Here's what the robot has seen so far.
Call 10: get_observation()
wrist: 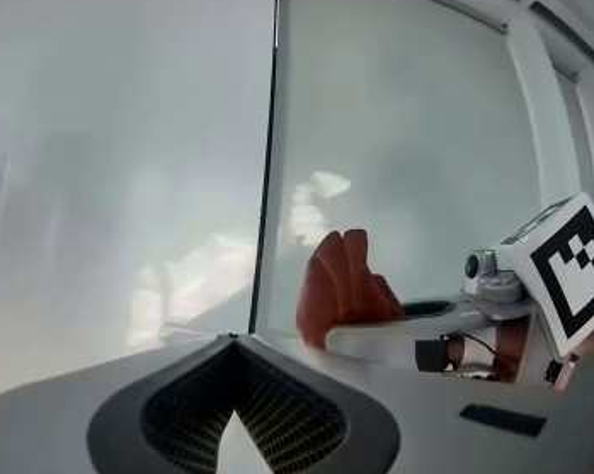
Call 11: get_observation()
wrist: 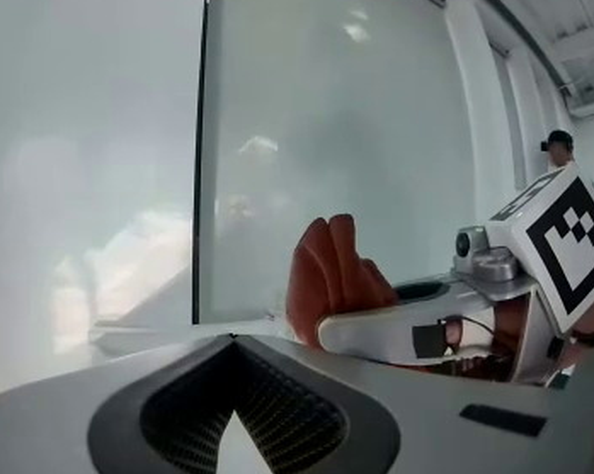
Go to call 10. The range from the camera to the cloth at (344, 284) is 19.4 cm.
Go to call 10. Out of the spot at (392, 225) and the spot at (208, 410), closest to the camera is the spot at (208, 410).
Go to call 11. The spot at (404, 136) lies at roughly 114.1 cm from the camera.
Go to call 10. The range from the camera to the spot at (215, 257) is 69.3 cm.
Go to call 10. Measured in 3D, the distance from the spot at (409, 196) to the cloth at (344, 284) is 95.3 cm.
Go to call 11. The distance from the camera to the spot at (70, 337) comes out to 44.2 cm.
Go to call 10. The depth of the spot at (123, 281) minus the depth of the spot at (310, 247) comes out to -29.3 cm.
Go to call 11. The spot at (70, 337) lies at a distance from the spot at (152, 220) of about 35.9 cm.
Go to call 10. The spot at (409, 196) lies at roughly 102.9 cm from the camera.
